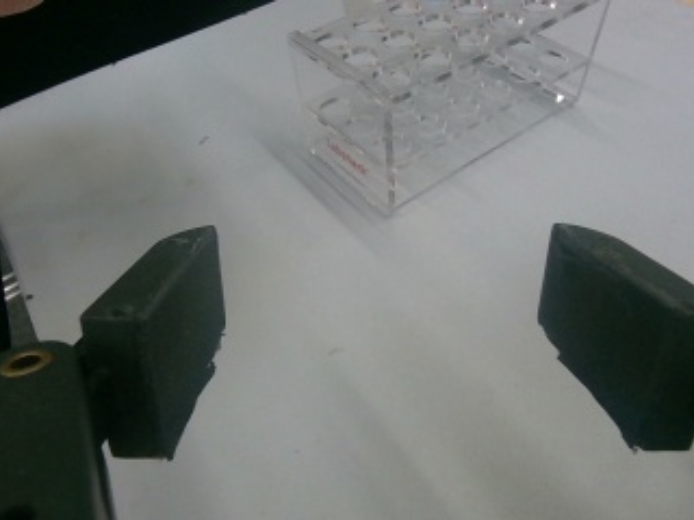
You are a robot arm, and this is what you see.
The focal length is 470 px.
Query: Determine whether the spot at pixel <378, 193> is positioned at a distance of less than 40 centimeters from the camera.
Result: Yes.
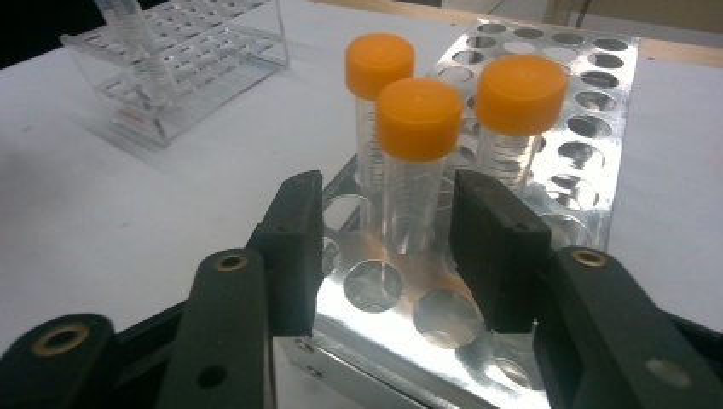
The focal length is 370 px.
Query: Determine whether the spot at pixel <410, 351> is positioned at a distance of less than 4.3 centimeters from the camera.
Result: No.
